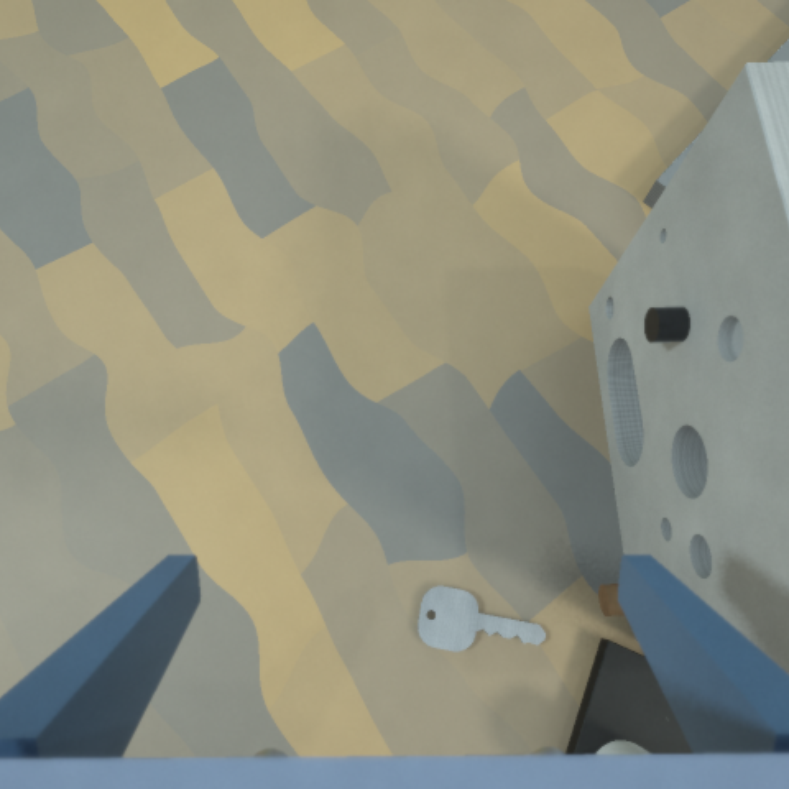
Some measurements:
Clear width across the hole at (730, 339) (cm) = 1.4
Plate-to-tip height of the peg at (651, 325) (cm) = 1.1
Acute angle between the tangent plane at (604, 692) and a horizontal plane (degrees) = 1
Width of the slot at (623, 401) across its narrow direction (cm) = 3.1
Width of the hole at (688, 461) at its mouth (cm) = 2.5
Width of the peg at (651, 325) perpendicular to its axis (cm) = 1.2
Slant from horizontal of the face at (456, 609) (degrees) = 0
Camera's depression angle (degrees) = 71
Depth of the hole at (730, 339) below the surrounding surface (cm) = 0.5
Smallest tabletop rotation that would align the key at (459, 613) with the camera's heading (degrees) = 76
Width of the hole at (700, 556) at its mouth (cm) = 1.4
